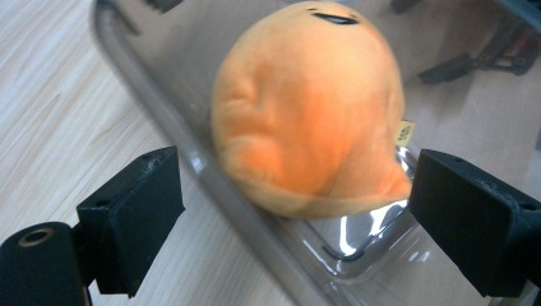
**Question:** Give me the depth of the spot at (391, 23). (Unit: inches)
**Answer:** Its depth is about 10.8 inches.

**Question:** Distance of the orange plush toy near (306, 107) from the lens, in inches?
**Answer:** 5.3 inches.

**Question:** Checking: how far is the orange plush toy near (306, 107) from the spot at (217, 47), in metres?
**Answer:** Somewhere around 0.175 metres.

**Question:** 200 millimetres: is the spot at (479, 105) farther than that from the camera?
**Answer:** Yes.

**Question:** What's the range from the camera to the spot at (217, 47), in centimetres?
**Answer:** Close to 27.2 centimetres.

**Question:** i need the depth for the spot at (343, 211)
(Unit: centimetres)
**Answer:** Roughly 14.5 centimetres.

